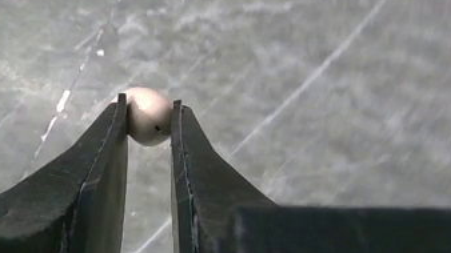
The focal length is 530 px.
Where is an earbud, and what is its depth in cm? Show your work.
Pixel: (150, 109)
Opposite edges: (148, 88), (148, 145)
Span in the image = 145 − 88 = 57 px
Physical span ≈ 1.6 cm
Distance from the camera = focal length × physical span ÷ span in the image = 530 × 1.6 ÷ 57 = 14.9 cm
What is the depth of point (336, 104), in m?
0.42
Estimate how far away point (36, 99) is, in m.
0.44
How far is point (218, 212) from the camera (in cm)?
7.5
